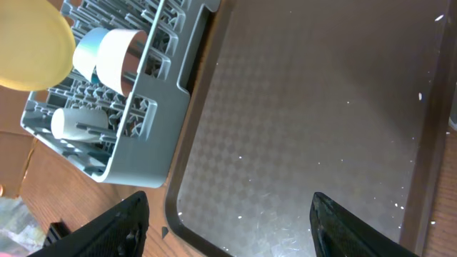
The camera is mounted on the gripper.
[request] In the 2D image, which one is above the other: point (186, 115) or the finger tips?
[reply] Point (186, 115) appears above the finger tips in the 2D image.
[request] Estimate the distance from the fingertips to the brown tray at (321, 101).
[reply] It measures 21.5 centimetres.
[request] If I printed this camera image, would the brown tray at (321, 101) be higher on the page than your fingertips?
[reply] Yes.
